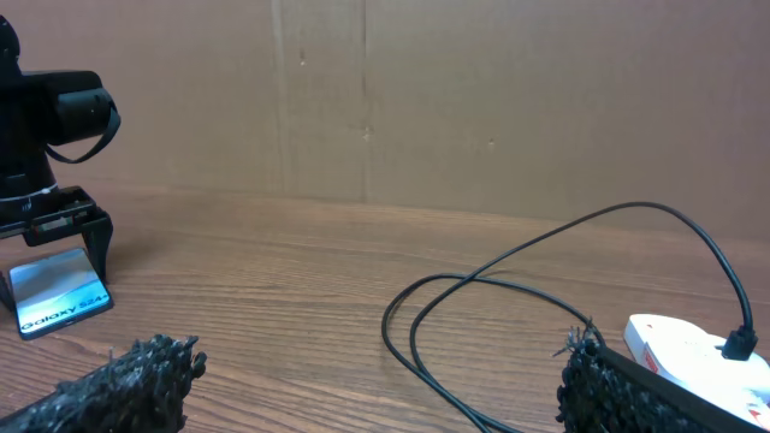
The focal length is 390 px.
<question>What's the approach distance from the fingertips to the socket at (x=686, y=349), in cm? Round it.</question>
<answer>Close to 15 centimeters.</answer>
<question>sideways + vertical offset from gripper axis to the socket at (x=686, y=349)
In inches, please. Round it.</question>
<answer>It's 9 inches right and 5 inches down in the gripper's frame.</answer>
